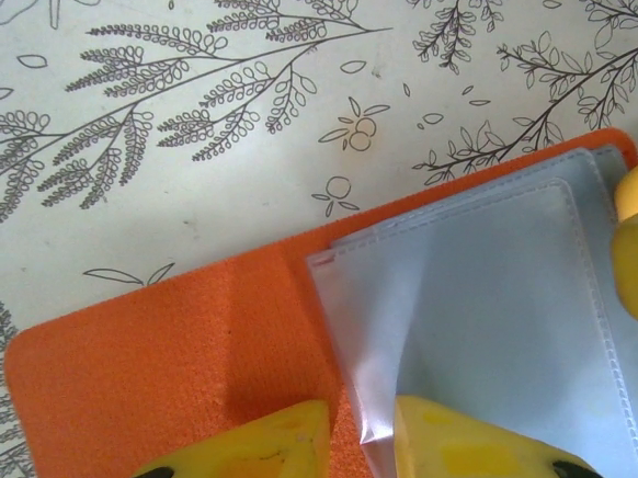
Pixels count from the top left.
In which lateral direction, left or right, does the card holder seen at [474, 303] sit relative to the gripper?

Right

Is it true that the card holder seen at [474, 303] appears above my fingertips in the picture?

Yes

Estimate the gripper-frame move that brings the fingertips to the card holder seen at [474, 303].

Right 2.6 cm; up 2.0 cm; forward 1.5 cm

